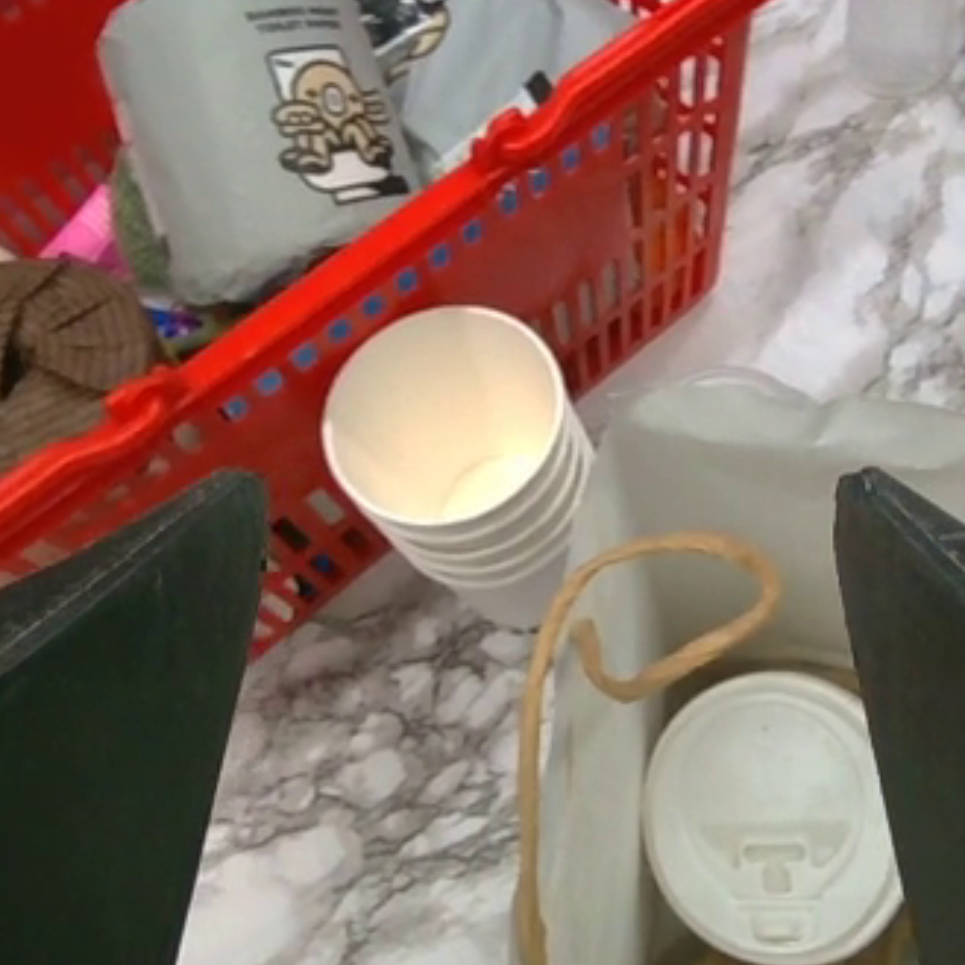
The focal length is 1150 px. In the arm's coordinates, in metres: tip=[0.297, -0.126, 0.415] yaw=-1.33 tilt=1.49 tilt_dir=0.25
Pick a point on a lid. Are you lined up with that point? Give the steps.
Lid: at (767, 813)
Spot straight below the gripper: (705, 883)
Offset right in the image ≈ 0.021 m
Offset up in the image ≈ 0.019 m
Image right, in the arm's axes = (cos(yaw), sin(yaw)) = (cos(-1.33), sin(-1.33)) = (0.238, -0.971)
Image up, in the arm's axes = (-sin(yaw), cos(yaw)) = (0.971, 0.238)
Move = offset right × image right + offset up × image up = 0.021 × (0.238, -0.971) + 0.019 × (0.971, 0.238) = (0.023, -0.016) m
Target = tip + move = (0.297, -0.126) + (0.023, -0.016) = (0.320, -0.142) m
Distance to move = √(0.023² + (-0.016)²) = 0.028 m
Lined up (within 0.02 m)? 0.028 ≥ 0.02, so no
